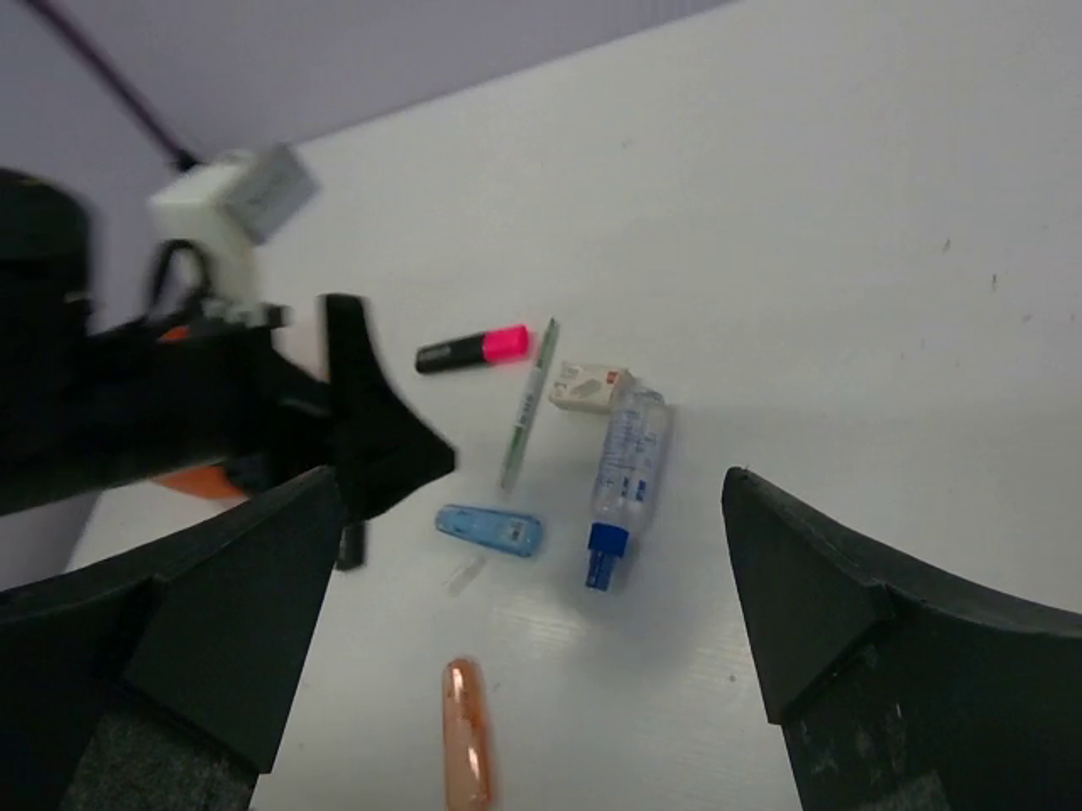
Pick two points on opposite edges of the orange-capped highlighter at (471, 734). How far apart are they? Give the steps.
Real size ≈ 2.7 cm
Endpoints: (444, 736), (487, 733)
Size in the image = √((487 − 444)² + (736 − 733)²) = 43 px
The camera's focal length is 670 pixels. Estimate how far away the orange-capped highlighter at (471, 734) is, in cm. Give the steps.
Depth = focal length × real size / size in the image = 670 × 2.7 / 43 = 42.1 cm
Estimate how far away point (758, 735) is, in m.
0.332
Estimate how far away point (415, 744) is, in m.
0.418
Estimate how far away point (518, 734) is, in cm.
39.0
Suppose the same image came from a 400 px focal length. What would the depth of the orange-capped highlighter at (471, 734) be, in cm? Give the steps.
Depth = focal length × real size / size in the image = 400 × 2.7 / 43 = 25.1 cm
